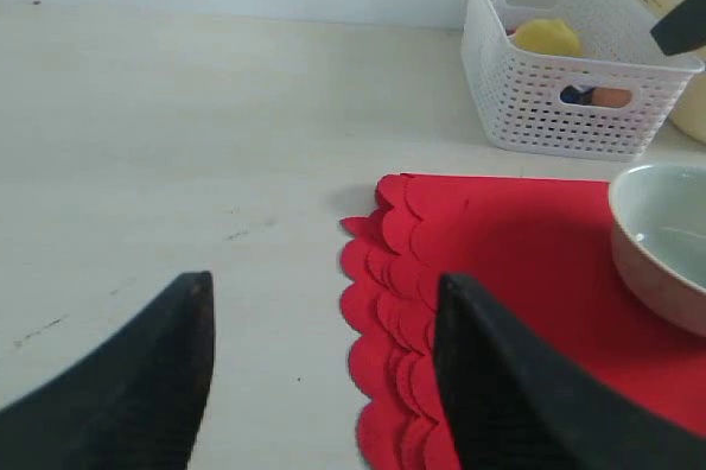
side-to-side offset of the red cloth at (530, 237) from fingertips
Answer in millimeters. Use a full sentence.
Lining my fingers up with the red cloth at (530, 237) takes a sideways move of 136 mm to the right.
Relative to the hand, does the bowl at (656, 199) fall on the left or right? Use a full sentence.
Measured against the claw, the bowl at (656, 199) lies right.
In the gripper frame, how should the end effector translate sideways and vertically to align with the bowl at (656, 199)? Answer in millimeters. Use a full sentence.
The alignment correction needed for the bowl at (656, 199) in the gripper's frame is 216 mm to the right and 88 mm down.
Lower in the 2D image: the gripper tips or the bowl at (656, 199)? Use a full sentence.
The gripper tips are lower in the 2D image.
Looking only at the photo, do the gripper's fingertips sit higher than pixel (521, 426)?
Yes.
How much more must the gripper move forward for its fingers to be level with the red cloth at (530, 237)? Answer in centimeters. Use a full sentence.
To be level with the red cloth at (530, 237), the gripper must still advance 24.7 cm.
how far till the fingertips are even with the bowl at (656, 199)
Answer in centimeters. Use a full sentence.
Moving straight along its axis, the tool tip reaches the level of the bowl at (656, 199) after 25.1 cm.
